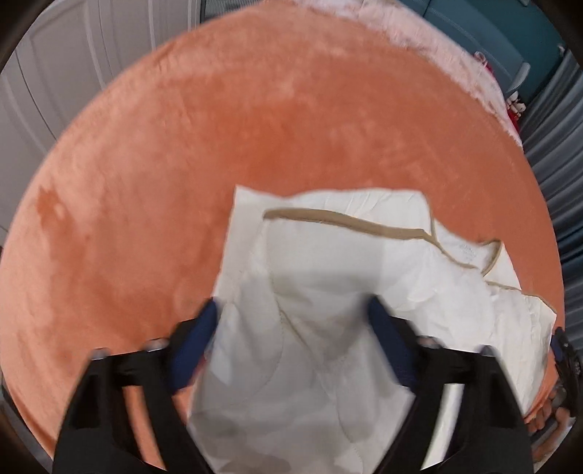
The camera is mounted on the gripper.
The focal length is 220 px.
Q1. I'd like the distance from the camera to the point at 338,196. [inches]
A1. 8.1 inches

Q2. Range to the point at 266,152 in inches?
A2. 8.8 inches

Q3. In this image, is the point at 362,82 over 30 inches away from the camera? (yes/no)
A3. no

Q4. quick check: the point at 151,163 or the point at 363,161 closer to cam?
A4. the point at 151,163

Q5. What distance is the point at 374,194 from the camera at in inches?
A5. 8.4 inches

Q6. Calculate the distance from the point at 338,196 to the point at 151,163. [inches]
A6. 7.5 inches

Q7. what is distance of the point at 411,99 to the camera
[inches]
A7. 15.1 inches

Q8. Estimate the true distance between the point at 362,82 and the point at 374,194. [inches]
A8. 11.9 inches

